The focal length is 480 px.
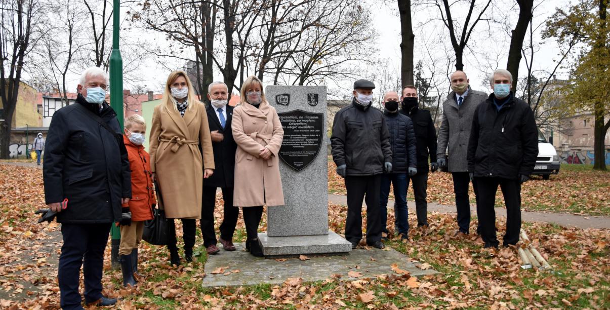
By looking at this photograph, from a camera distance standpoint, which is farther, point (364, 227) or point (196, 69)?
point (196, 69)

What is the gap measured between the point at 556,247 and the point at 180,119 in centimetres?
481

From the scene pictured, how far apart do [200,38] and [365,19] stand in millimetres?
9036

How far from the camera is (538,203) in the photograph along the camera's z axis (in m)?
11.2

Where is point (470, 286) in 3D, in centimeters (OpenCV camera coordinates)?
(155, 123, 447)

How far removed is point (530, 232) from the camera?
23.6 feet

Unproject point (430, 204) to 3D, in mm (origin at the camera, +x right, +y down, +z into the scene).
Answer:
(2940, 1172, 11266)

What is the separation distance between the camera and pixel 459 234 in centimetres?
670

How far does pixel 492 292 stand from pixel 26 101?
209 feet

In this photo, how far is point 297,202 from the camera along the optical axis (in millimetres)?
6133

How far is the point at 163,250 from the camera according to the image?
659 centimetres

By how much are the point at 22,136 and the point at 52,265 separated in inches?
1898

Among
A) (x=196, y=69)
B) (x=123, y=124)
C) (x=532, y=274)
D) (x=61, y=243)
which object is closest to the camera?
(x=532, y=274)

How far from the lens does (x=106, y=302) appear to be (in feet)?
13.8

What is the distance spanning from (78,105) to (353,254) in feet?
11.3

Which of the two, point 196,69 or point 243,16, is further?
point 196,69

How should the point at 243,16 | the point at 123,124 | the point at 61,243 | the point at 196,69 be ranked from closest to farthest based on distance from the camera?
the point at 123,124
the point at 61,243
the point at 243,16
the point at 196,69

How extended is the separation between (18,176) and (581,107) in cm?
2314

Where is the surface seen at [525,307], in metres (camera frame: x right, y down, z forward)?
(1.84, 1.27, 4.00)

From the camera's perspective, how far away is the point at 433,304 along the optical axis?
161 inches

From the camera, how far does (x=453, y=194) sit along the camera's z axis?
1294cm

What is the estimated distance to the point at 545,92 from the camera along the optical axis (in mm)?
25578
